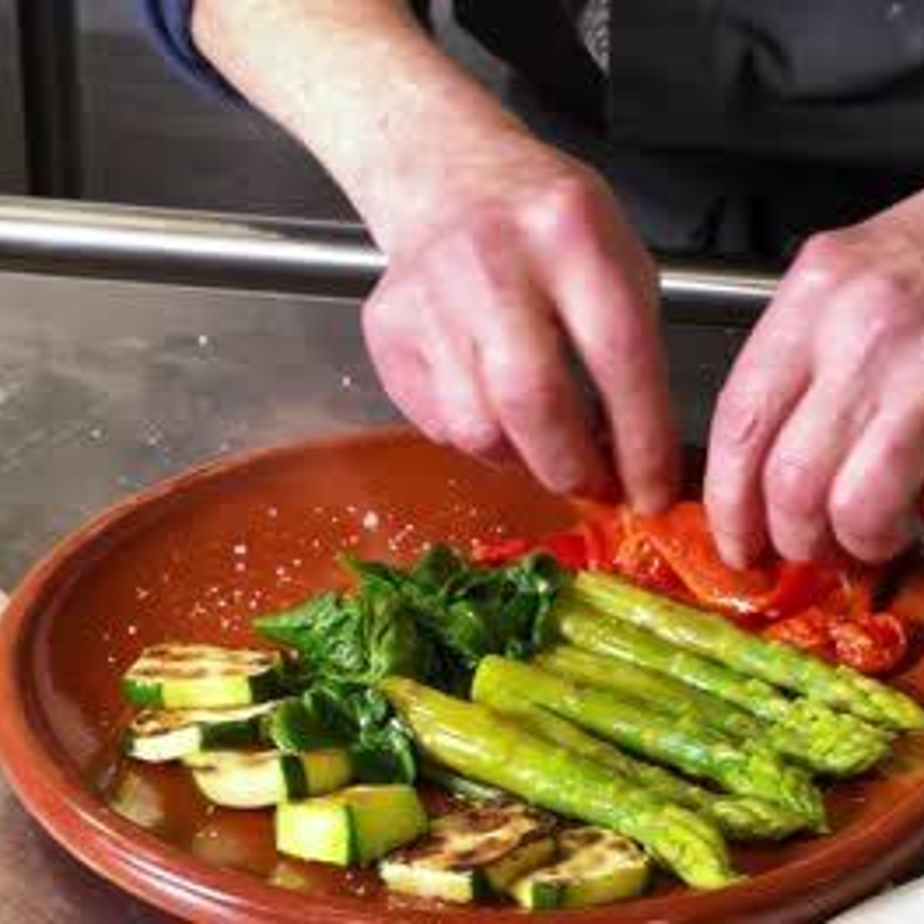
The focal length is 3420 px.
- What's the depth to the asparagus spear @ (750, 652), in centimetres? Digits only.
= 109.6
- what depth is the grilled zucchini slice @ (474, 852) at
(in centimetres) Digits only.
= 99.4
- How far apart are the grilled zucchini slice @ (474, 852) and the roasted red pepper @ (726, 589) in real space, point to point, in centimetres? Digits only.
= 17.0
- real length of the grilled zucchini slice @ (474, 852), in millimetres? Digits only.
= 52
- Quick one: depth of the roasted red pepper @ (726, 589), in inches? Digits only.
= 44.3
